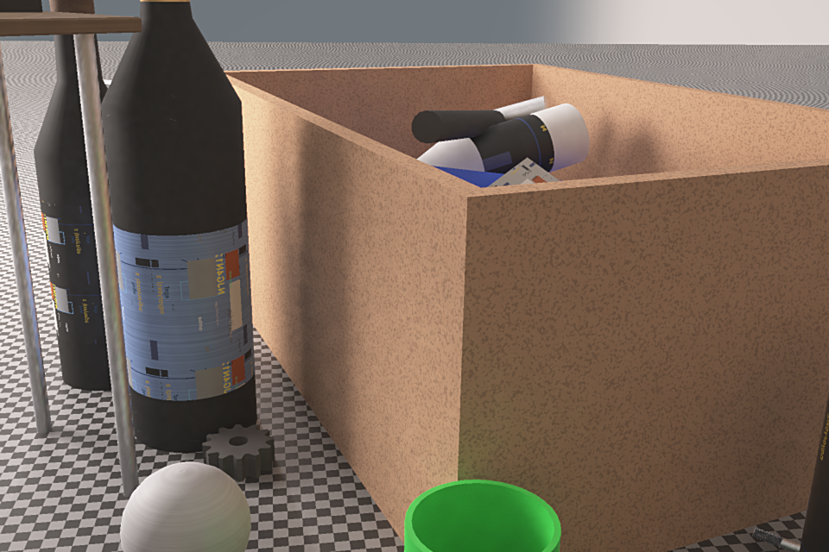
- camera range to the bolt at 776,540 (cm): 49.6
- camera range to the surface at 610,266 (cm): 41.5
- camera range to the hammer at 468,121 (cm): 73.2
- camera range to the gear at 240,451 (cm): 56.0
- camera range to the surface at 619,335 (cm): 43.0
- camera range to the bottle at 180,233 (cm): 54.2
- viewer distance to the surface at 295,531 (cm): 50.7
